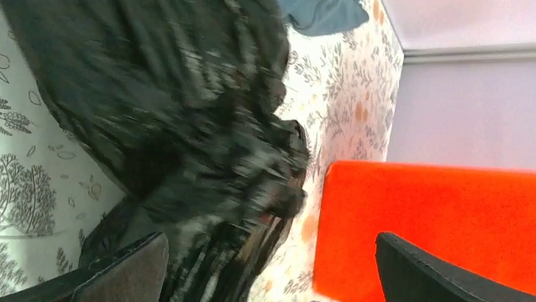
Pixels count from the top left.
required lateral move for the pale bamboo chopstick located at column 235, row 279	Not visible
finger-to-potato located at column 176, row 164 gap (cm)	Not in the image
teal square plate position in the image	Not in view
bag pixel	column 190, row 153
